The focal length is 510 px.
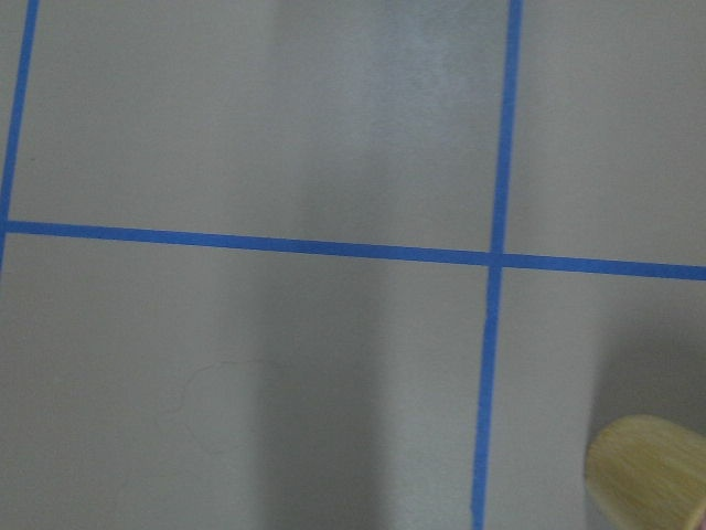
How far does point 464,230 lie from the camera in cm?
37.7

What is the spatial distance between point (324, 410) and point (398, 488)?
7.7cm

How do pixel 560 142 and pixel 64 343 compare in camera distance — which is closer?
pixel 560 142

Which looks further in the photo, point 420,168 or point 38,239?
point 38,239

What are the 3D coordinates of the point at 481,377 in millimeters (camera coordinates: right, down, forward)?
(92, 82, 369)

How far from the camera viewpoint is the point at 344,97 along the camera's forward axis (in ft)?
1.290

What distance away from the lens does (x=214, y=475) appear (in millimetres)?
386

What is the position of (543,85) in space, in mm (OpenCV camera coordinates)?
(140, -131, 377)

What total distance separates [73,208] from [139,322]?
0.359ft

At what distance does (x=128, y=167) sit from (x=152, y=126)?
38 millimetres

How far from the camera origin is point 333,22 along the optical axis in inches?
15.67

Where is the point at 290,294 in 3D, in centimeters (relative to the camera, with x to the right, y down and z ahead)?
(-4.9, 2.4, 38.8)

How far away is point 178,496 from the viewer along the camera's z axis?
388 mm

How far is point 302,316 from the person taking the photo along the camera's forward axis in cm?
38.6

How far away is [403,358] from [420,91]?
20.1cm

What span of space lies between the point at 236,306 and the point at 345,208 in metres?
0.113

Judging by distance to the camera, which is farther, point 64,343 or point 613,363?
point 64,343

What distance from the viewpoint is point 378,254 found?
0.383 meters

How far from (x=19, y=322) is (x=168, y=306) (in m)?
0.127

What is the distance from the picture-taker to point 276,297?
1.278 ft

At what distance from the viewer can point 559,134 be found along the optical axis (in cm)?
37.4
